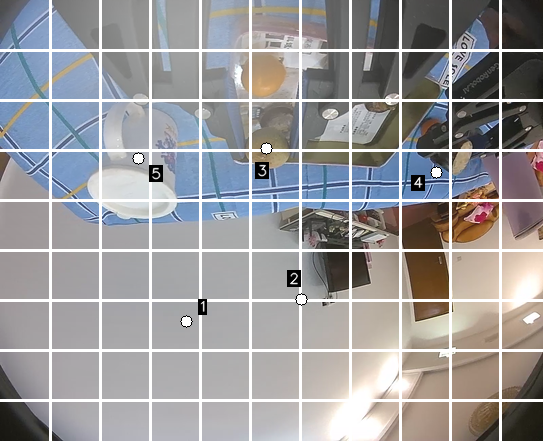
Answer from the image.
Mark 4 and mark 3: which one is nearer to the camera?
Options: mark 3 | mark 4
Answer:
mark 3
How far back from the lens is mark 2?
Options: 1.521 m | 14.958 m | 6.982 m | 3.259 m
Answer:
1.521 m
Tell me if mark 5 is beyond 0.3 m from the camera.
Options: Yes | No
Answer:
No
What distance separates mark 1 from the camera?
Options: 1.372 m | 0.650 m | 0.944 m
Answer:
0.944 m
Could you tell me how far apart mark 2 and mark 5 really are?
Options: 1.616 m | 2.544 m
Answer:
1.616 m
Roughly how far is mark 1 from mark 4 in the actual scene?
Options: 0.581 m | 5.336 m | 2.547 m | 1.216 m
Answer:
1.216 m
